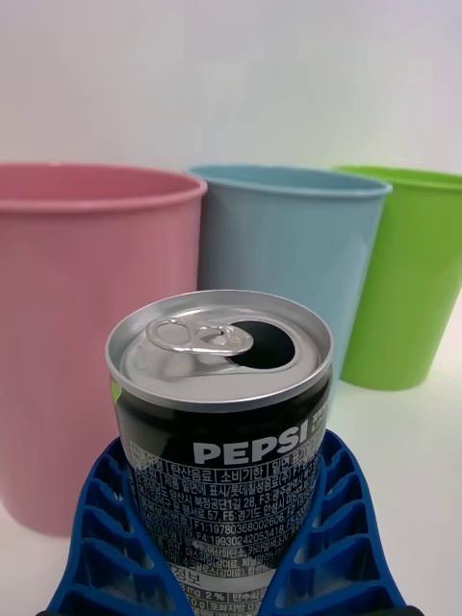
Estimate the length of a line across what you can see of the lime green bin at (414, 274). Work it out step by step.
Physical size ≈ 26.4 cm
Edge pixels: (401, 169), (401, 389)
Size in pixels = 389 - 169 = 220 px
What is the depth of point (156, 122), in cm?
32.9
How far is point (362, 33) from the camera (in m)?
0.40
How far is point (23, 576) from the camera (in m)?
0.23
